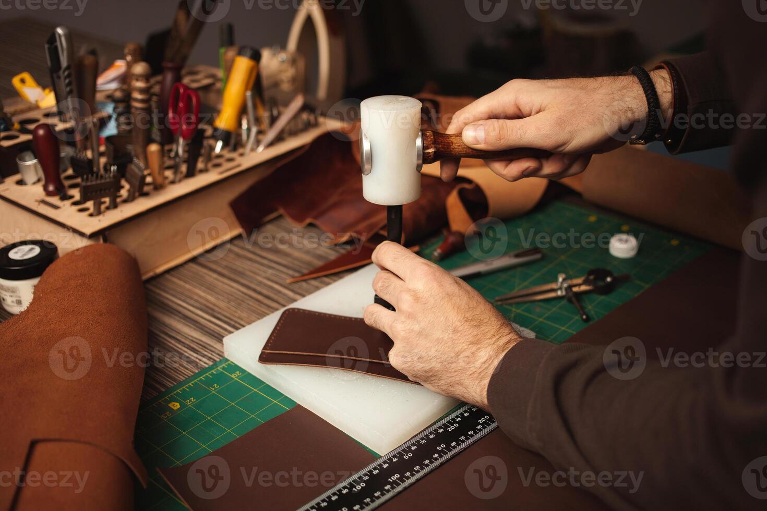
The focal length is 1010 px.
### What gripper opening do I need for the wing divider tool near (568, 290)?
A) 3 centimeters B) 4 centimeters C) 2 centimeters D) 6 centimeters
D

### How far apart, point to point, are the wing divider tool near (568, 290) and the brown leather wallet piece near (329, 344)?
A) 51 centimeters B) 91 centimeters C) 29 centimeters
C

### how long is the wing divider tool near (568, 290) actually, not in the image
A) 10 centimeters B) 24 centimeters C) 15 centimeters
C

